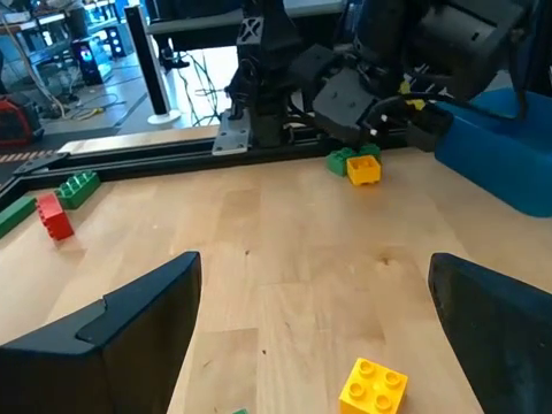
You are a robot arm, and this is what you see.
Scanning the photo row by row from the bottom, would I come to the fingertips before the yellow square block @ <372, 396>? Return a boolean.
false
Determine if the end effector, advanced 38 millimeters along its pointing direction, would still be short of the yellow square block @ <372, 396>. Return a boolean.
true
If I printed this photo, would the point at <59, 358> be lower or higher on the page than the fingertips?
lower
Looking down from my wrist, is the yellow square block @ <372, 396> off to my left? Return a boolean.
false
